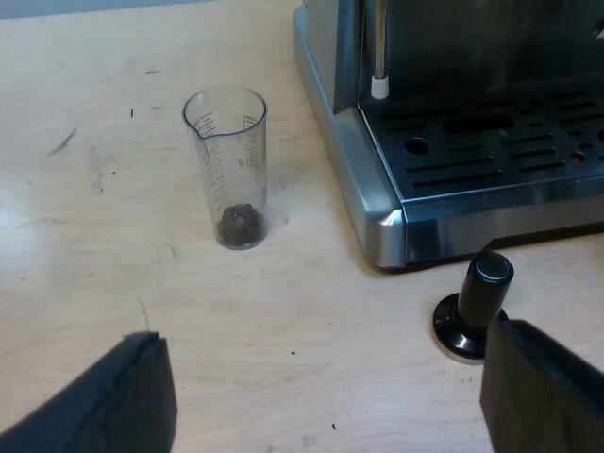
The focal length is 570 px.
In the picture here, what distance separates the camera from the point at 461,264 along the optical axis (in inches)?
16.60

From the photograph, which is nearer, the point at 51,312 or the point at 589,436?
the point at 589,436

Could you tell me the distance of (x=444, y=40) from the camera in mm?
430

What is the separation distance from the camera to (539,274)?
1.367ft

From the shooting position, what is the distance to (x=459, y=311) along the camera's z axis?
361mm

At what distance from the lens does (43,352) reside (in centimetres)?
37.3

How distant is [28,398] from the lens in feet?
1.16

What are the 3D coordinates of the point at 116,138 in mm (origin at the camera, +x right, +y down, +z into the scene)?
(-174, -93, 520)

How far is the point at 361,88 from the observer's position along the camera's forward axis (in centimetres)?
44.5

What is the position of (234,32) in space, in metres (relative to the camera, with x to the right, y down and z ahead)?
(-0.084, -0.234, 0.645)

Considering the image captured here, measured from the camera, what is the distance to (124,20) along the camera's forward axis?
66.3 centimetres

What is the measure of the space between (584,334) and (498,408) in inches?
12.20

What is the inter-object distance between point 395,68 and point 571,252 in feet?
0.63

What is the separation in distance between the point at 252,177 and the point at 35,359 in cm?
18.2

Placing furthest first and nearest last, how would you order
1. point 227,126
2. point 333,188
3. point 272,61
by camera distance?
point 272,61
point 333,188
point 227,126

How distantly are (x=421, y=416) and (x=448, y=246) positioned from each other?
0.391ft

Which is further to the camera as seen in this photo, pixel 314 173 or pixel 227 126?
pixel 314 173

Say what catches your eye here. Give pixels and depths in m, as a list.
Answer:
- black knob (475, 303): 0.341 m
